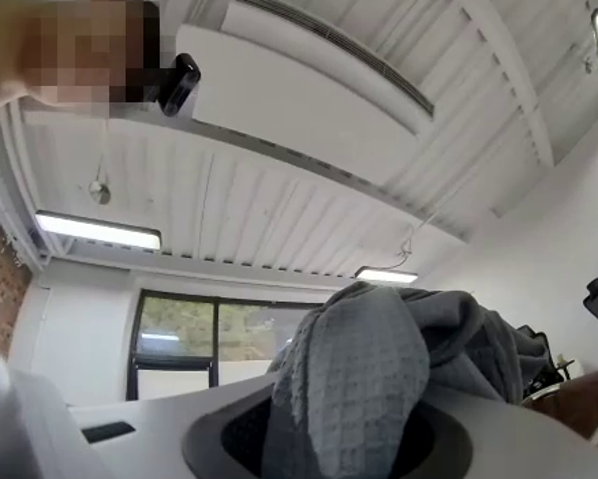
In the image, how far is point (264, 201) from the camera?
2.000m

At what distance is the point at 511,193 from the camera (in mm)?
2136

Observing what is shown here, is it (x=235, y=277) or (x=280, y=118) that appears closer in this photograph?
(x=280, y=118)

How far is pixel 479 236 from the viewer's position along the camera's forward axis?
253.0cm

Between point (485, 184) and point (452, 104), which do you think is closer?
point (452, 104)

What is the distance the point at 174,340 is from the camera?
2173mm

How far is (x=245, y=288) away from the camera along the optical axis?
2642mm

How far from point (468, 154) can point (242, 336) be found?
348.6 centimetres

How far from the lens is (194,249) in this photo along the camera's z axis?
2337 mm

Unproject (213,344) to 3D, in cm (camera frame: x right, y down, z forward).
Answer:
(-108.0, 125.2, 228.8)

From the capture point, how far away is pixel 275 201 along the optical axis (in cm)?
201.9

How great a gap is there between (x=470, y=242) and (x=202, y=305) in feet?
13.636

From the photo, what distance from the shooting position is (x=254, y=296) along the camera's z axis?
2787 mm

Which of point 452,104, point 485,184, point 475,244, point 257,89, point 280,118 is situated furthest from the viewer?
point 475,244

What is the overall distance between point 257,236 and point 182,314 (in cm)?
140.3

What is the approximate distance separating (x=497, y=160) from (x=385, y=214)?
161.7 centimetres

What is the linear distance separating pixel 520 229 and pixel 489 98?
6.564 feet

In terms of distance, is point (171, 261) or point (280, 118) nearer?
point (280, 118)

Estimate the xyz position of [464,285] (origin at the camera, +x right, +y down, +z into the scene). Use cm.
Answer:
(266.1, 71.5, 260.4)

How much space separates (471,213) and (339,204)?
2.159 meters

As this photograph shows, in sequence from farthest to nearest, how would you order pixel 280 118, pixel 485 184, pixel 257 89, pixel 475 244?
pixel 475 244
pixel 485 184
pixel 280 118
pixel 257 89

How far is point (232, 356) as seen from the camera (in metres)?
2.294

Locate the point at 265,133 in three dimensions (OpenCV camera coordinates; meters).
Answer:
(-0.219, -0.658, 1.227)
